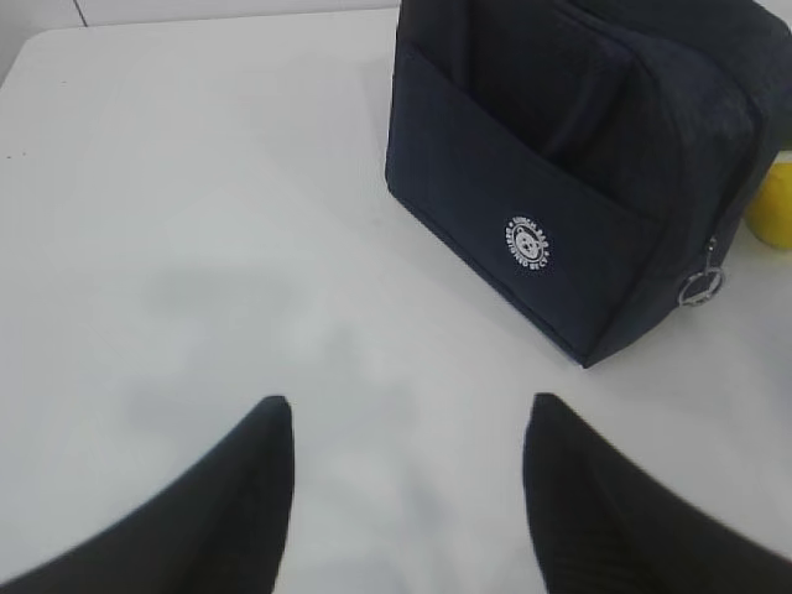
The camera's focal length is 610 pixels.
**Question:** How far is the small round white logo from the end effector fingertips (centimeters)?
**Answer:** 25.6

